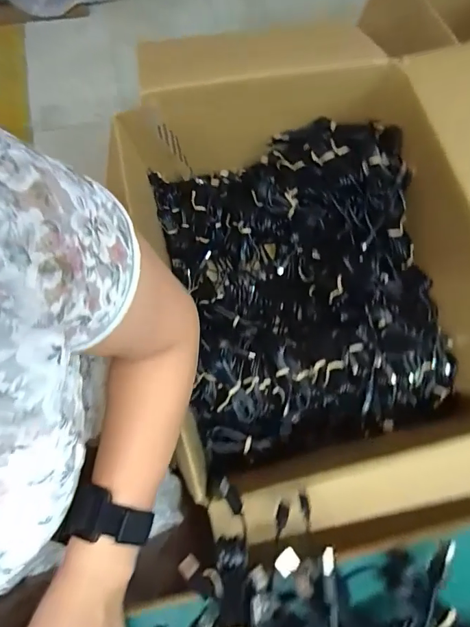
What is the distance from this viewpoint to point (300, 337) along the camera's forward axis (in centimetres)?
64.9

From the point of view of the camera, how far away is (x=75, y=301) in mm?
213

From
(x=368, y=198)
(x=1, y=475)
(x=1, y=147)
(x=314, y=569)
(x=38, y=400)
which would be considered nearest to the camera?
(x=1, y=147)

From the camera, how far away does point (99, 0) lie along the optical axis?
1263 mm

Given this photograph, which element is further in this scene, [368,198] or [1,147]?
[368,198]

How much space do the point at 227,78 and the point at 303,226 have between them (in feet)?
0.833

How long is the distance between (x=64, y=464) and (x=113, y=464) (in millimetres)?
98

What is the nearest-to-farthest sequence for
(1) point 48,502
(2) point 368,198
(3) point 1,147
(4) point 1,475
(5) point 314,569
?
1. (3) point 1,147
2. (4) point 1,475
3. (1) point 48,502
4. (5) point 314,569
5. (2) point 368,198

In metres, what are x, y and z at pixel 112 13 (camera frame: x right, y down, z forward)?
(-0.427, -1.054, 1.301)

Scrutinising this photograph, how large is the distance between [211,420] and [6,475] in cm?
37.9

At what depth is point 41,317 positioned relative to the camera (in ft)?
0.578

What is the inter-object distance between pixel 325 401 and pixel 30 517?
44.9 centimetres

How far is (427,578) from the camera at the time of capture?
14.74 inches

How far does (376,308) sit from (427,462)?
23.0 centimetres

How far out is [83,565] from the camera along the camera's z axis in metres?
0.332

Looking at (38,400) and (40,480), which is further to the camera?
(40,480)

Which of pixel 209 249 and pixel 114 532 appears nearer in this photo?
pixel 114 532

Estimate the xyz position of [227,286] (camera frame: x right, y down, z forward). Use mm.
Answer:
(-13, -50, 718)

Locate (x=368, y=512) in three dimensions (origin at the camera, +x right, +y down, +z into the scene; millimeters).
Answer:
(123, 180, 446)

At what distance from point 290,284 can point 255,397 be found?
0.227 meters

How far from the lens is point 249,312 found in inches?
27.57

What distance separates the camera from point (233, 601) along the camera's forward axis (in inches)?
14.06

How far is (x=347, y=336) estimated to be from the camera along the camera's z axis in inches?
24.18
